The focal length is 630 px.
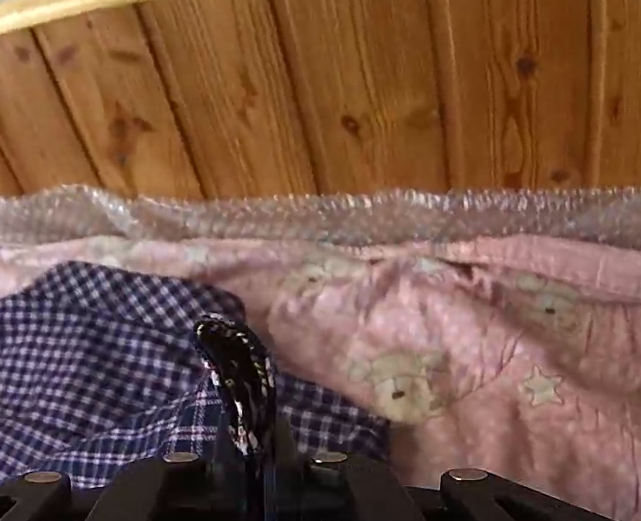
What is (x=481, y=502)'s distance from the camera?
8.1 cm

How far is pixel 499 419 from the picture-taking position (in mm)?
315

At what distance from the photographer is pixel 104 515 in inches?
2.94

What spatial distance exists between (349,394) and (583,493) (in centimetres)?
13.6

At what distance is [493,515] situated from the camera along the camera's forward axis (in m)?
0.078

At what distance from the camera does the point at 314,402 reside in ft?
1.110

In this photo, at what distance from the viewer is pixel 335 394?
13.38 inches

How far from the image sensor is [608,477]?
279 millimetres

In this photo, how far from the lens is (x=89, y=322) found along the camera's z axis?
1.352ft

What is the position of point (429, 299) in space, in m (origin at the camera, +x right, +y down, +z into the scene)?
(0.061, 0.021, 0.353)

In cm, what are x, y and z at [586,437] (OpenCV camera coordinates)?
(13.9, 8.8, 29.9)

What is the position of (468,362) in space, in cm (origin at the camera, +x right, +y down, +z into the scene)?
(8.2, 5.5, 33.9)

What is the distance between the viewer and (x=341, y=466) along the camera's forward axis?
0.316 feet
